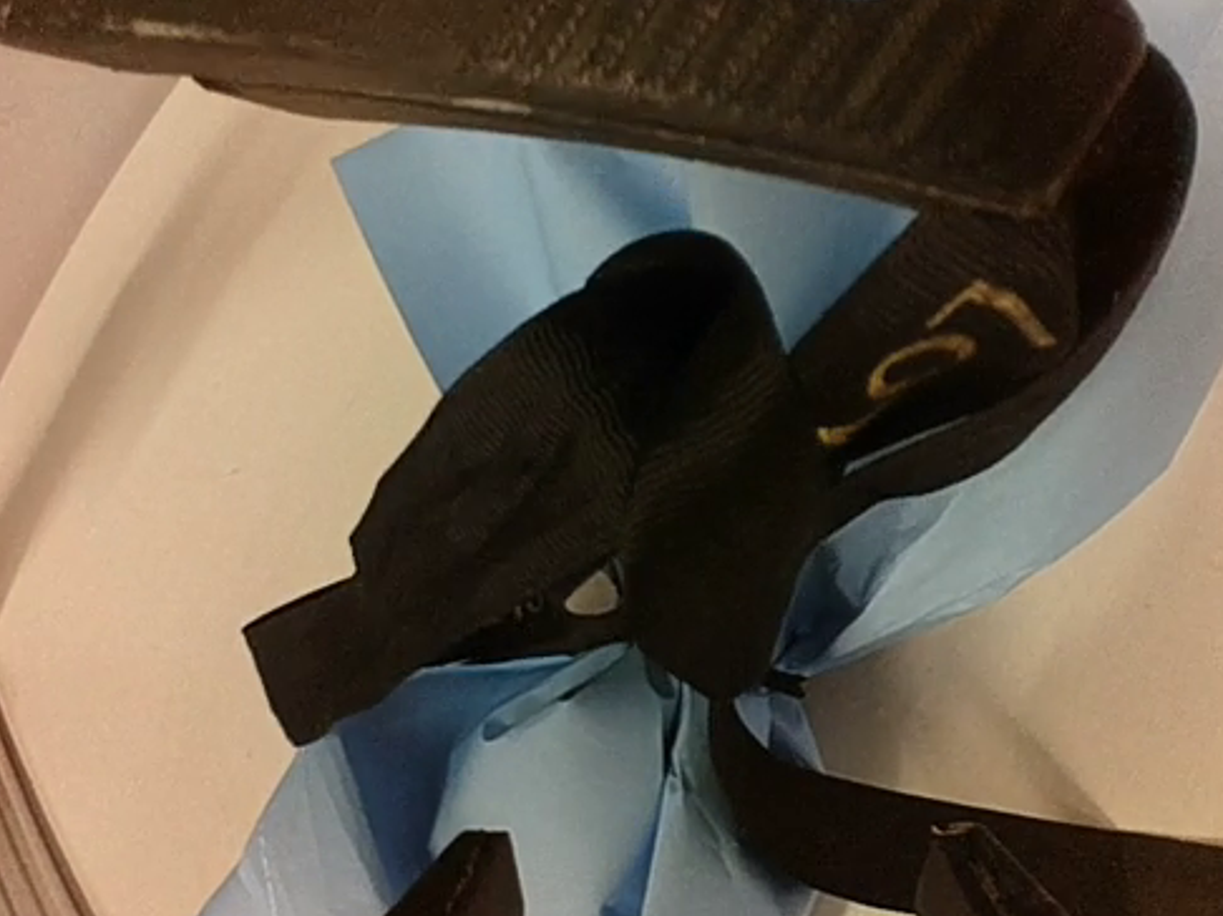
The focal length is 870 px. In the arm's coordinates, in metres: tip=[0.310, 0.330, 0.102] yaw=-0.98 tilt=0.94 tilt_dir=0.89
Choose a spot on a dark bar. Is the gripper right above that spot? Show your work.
Dark bar: pixel (688, 21)
Going straight down, the gripper lands at: (882, 833)
Error right in the picture: about 0.024 m (measured in the arm's xy plane; from this camera angle, the point appears left of the landing spot)
Error up in the picture: about 0.050 m
Picture right, in the arm's axes = (cos(yaw), sin(yaw)) = (cos(-0.98), sin(-0.98)) = (0.557, -0.830)
Picture up, in the arm's axes = (-sin(yaw), cos(yaw)) = (0.830, 0.557)
Move = error right * picture right + error up * picture up = 0.024 * (0.557, -0.830) + 0.050 * (0.830, 0.557) = (0.055, 0.008) m
Target = tip + move = (0.310, 0.330) + (0.055, 0.008) = (0.365, 0.338) m
Length of the move = sqrt(0.055^2 + 0.008^2) = 0.056 m
Lined up (within 0.02 m)? 0.056 >= 0.02, so no
